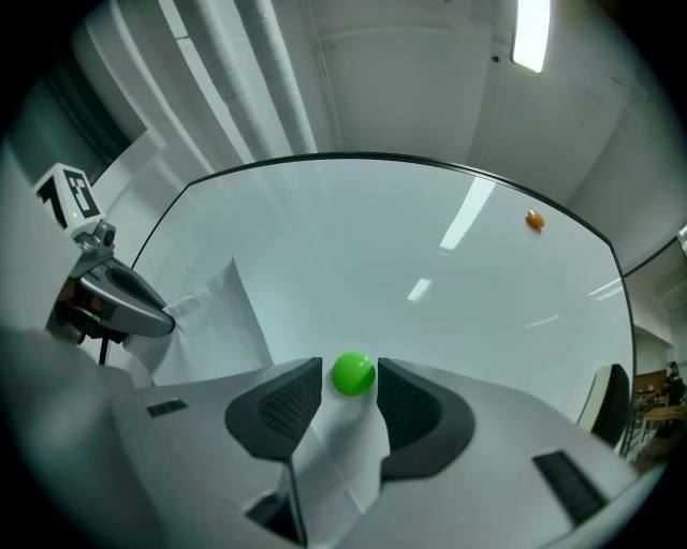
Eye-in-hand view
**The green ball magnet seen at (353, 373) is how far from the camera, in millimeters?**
Approximately 102 mm

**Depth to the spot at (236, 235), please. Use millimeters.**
Approximately 197 mm

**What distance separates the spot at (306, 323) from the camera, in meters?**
Approximately 0.131 m

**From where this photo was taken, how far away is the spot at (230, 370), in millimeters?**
Approximately 119 mm

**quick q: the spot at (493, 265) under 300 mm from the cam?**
Yes

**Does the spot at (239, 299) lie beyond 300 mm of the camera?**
No

